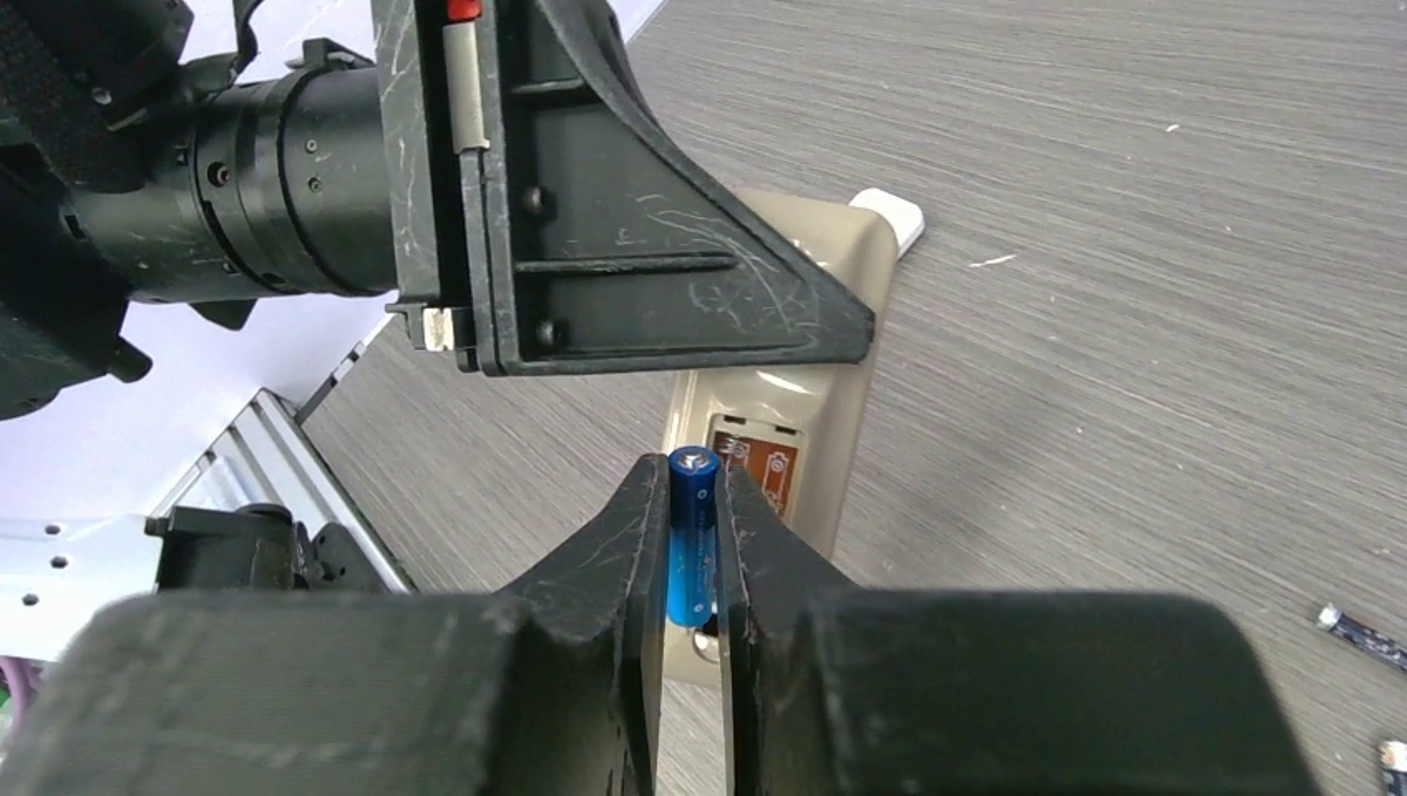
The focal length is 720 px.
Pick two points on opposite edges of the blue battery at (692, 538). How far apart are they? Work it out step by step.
Physical size ≈ 3.8 cm
Edge pixels: (692, 625), (694, 446)
Apparent size = √((694 - 692)² + (625 - 446)²) = 179 px
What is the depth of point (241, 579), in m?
0.374
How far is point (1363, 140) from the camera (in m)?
0.355
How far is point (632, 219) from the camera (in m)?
0.163
